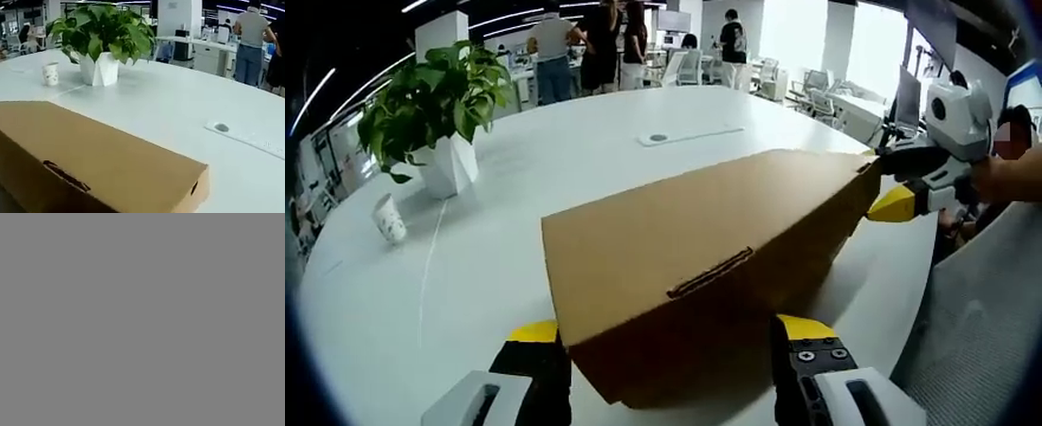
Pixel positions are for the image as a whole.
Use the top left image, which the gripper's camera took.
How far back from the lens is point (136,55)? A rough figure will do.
0.7 m or so.
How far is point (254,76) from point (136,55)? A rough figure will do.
Roughly 2.4 m.
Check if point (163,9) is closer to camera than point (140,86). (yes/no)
no
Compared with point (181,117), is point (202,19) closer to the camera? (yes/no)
no
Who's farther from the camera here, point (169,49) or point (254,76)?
point (169,49)
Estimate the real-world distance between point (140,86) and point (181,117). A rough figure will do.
I'd say 0.3 m.
